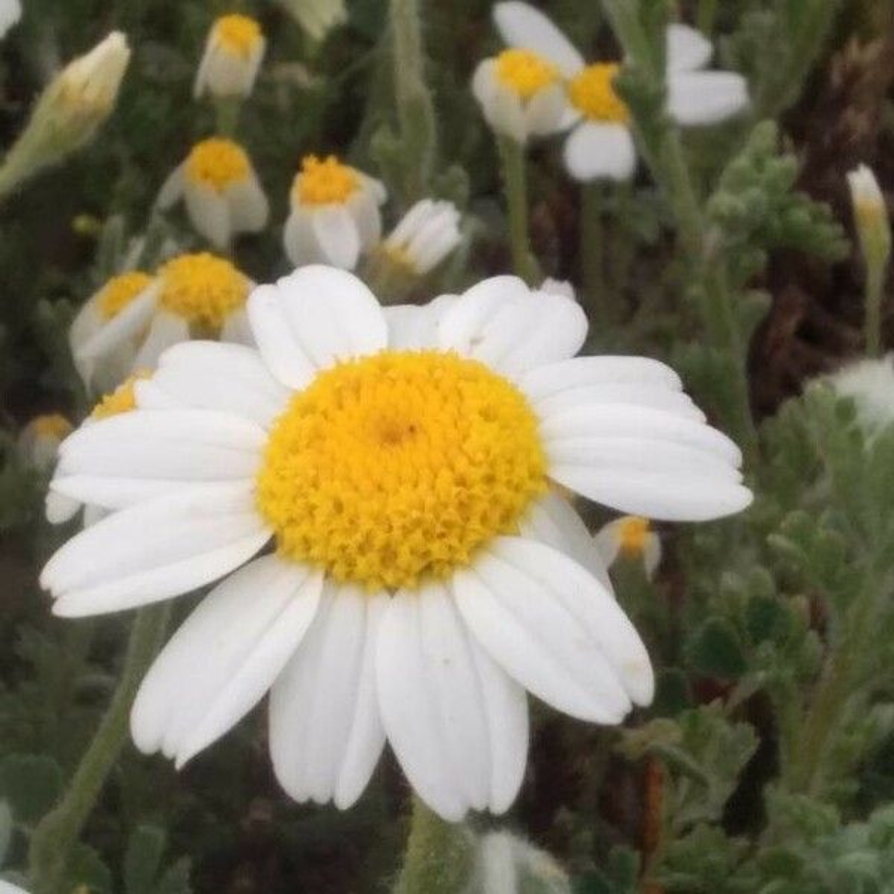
(1) Distance of the point at (172, 468) from the lens (inches)? No need to be exact. Number only.
Solution: 6
(2) Is distance camera to the white daisy flower at (388, 528) smaller than 11 inches? Yes or no?
Solution: yes
(3) Guess how far the white petal at (414, 709) is from the lens. Measure in inches. No need to be exact. Number only.
Solution: 5
(4) From this vantage point, how far off is the yellow disc floret at (400, 467) (inches)? No need to be exact. Number only.
Solution: 6
(5) Depth reading at the point at (330, 693) (inches)? No need to be exact. Number only.
Solution: 5
(6) Tell me the distance from the viewpoint to the point at (636, 477). Measure in inches. No need to be exact. Number only.
Solution: 5
(7) distance from camera to the point at (666, 483) (inches)? No need to be exact. Number only.
Solution: 5
